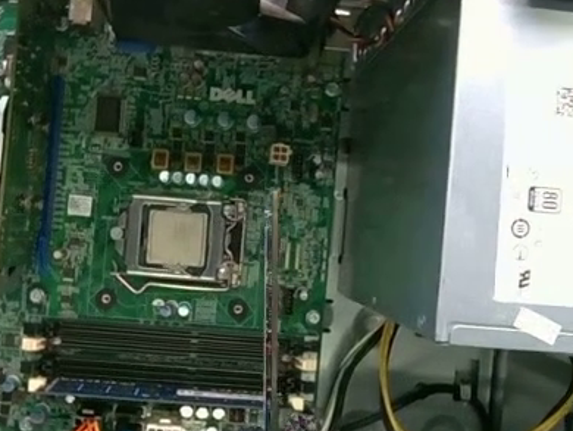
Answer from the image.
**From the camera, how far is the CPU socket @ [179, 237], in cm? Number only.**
32.6

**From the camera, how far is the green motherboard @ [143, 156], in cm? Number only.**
33.2

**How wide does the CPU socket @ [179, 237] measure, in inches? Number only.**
1.8

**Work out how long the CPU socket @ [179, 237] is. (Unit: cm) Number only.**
6.7

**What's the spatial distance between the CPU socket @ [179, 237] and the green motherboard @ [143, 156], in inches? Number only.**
2.0

